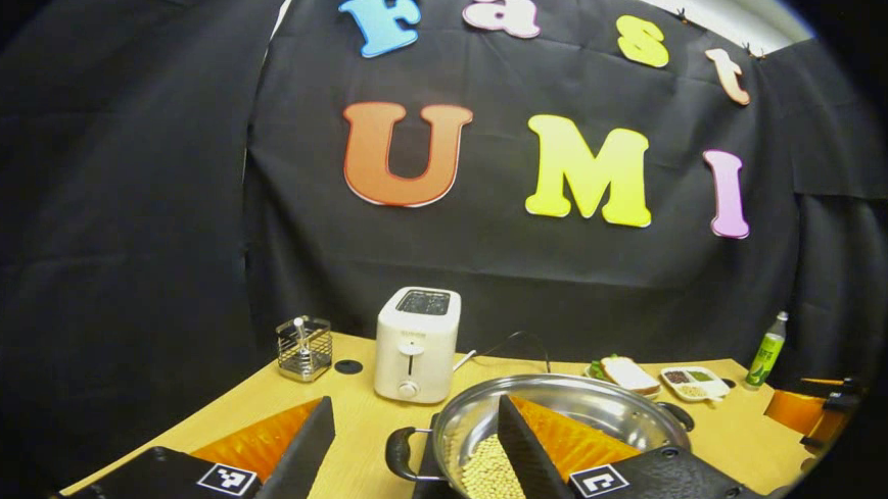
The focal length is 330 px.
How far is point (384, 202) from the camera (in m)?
0.74
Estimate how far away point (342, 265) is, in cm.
76.0
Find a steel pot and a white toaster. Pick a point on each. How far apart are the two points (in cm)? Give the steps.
Steel pot: pixel (575, 391), depth ≈ 35.5 cm
White toaster: pixel (421, 311), depth ≈ 49.8 cm
Gap in the image plane ≈ 22.2 cm
Depth gap = 49.8 - 35.5 = 14.3 cm
Straight-line distance = √(gap in the image plane² + depth gap²) = √(22.2² + 14.3²) = 26.4 cm
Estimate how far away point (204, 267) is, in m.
0.64
